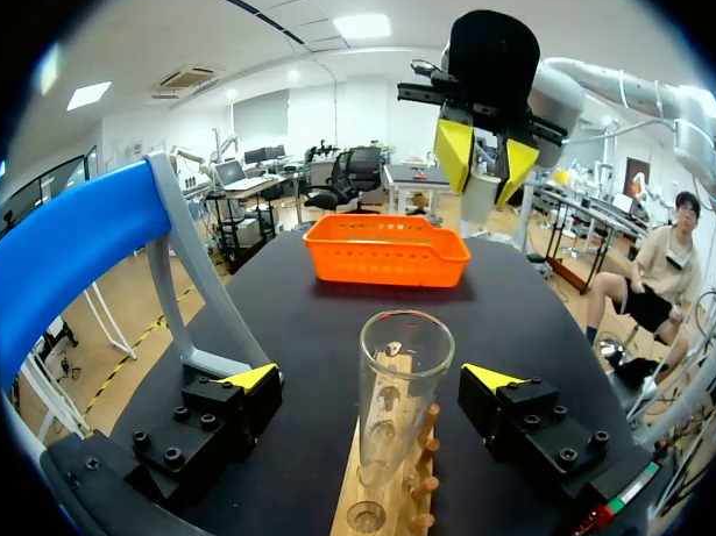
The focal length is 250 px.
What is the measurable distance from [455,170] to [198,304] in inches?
81.78

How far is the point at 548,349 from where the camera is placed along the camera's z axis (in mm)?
273

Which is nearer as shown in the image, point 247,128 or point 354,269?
point 354,269

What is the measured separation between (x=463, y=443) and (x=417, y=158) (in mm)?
3772

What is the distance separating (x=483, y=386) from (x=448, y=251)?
460 millimetres

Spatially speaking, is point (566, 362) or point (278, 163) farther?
point (278, 163)

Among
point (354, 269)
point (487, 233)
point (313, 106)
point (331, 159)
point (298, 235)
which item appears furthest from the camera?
point (313, 106)

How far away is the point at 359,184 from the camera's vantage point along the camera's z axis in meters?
2.98

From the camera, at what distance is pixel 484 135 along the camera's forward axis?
4.17 meters

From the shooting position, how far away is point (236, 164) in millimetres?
1991

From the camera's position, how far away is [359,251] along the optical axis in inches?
16.27

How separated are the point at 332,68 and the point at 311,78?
30.89 inches

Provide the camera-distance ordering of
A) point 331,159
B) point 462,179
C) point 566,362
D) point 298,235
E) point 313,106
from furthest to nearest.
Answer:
1. point 313,106
2. point 331,159
3. point 298,235
4. point 566,362
5. point 462,179

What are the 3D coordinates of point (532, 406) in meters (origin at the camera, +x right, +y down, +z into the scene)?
(0.057, 0.045, 0.056)

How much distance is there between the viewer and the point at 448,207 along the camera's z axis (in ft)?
12.41

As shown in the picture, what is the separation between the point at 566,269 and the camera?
1.79 m

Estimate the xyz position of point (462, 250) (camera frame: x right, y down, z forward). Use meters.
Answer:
(0.195, -0.034, 0.432)

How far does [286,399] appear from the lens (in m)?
0.24

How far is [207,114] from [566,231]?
7534 mm

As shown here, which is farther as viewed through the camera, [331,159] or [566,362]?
[331,159]

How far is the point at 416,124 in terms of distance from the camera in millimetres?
4339

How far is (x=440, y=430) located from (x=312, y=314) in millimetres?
255

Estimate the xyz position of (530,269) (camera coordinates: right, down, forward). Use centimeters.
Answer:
(41.1, -0.1, 48.9)
